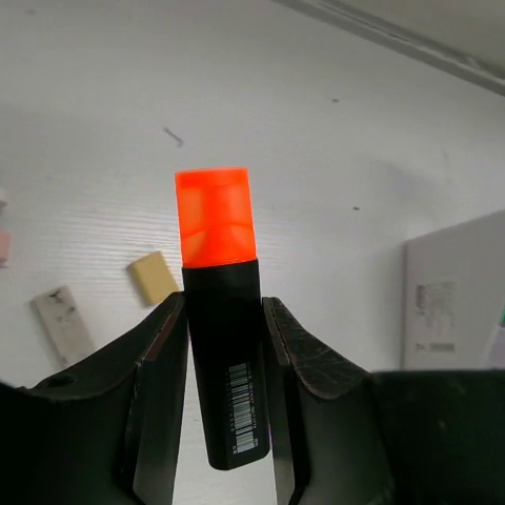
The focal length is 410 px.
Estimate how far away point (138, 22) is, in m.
0.32
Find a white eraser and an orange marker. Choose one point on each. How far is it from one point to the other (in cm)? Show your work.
White eraser: pixel (57, 309), depth ≈ 25.5 cm
Orange marker: pixel (221, 276), depth ≈ 13.5 cm
Offset across the image ≈ 11.1 cm
Depth offset = 25.5 − 13.5 = 12.0 cm
Total distance = √(offset across the image² + depth offset²) = √(11.1² + 12.0²) = 16.3 cm
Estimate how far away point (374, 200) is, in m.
0.41
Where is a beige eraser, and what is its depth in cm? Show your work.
Location: (150, 273)
Edges: (139, 285), (169, 270)
Size in pixels = √((169 − 139)² + (285 − 270)²) = 34 px
True size ≈ 2.3 cm
Distance from the camera = focal length × true size / size in pixels = 410 × 2.3 / 34 = 27.7 cm
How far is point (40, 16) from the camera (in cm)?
28.7
